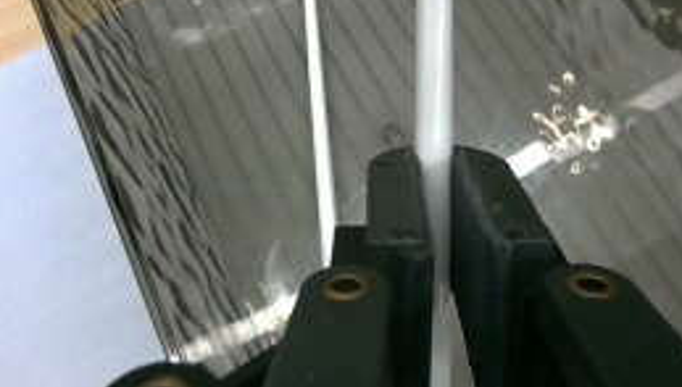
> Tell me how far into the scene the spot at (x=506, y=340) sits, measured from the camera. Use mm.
It's roughly 73 mm from the lens.
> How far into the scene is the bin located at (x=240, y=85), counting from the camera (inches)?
About 8.9 in from the camera.
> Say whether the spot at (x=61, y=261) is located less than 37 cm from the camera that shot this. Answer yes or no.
yes
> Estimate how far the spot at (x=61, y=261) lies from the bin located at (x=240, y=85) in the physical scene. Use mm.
93 mm
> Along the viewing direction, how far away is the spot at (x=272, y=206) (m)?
Somewhere near 0.212 m.
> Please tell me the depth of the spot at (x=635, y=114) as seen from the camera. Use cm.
Its depth is about 18.8 cm.
